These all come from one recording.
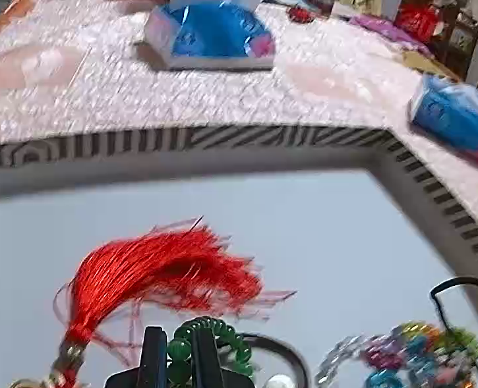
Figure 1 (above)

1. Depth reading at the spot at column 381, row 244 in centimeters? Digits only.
27.1
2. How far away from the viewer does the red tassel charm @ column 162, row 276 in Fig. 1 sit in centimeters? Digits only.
20.7
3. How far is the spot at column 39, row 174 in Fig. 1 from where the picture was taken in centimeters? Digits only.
23.0
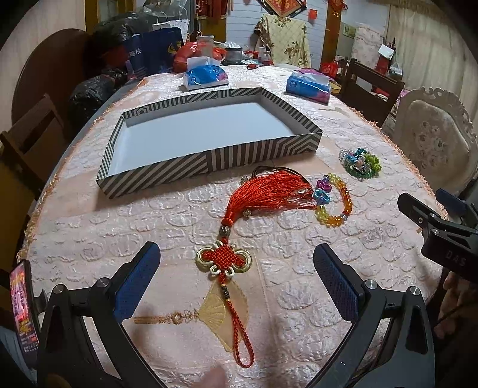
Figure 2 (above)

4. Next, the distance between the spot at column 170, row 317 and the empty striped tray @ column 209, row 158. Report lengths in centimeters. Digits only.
17.9
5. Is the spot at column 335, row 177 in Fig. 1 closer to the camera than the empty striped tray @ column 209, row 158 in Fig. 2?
No.
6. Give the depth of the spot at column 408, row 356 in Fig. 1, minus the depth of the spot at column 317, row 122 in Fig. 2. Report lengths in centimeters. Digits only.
-15.5
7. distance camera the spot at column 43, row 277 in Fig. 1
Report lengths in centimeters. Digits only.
18.7
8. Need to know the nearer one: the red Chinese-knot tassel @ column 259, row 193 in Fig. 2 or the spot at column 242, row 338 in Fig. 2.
spot at column 242, row 338 in Fig. 2
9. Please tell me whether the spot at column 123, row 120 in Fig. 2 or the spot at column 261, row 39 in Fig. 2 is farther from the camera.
spot at column 261, row 39 in Fig. 2
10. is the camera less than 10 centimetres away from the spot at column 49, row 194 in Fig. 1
No.
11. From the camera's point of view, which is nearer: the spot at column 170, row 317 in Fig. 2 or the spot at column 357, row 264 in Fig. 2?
spot at column 170, row 317 in Fig. 2
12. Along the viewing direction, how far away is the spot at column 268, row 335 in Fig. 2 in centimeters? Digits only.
11.9
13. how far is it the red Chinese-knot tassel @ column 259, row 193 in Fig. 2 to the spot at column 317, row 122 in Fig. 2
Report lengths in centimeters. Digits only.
26.3
